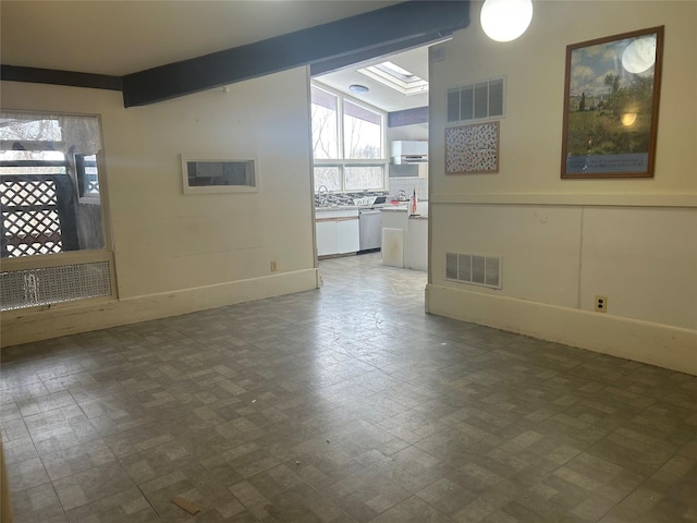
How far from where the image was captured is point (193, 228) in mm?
5160

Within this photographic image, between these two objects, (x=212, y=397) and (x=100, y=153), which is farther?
(x=100, y=153)

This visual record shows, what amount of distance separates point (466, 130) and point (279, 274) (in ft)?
9.02

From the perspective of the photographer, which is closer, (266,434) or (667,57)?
(266,434)

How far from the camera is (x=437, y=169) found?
4.71 m

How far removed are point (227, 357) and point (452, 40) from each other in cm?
344

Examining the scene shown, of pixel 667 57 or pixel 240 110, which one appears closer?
pixel 667 57

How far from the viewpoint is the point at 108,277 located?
4715 millimetres

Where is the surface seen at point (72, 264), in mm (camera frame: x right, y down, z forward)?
(-2596, 26, 4539)

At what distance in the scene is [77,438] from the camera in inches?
104

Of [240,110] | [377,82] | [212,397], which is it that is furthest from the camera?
[377,82]

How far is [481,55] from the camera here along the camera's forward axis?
4.23 meters

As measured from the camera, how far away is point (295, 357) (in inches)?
148

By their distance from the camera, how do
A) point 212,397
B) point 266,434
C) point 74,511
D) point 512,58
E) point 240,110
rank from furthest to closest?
point 240,110
point 512,58
point 212,397
point 266,434
point 74,511

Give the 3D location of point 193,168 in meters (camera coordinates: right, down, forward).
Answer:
(-1.65, -0.99, 5.12)

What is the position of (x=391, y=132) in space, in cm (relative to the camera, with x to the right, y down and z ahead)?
(89, -268, 1002)

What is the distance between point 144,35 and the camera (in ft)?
10.5

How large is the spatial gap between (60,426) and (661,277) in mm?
3981

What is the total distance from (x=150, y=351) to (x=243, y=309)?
133 cm

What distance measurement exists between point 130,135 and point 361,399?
11.3 feet

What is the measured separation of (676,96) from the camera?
10.4ft

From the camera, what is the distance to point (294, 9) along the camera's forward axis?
2.89 meters

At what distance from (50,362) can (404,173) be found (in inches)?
307
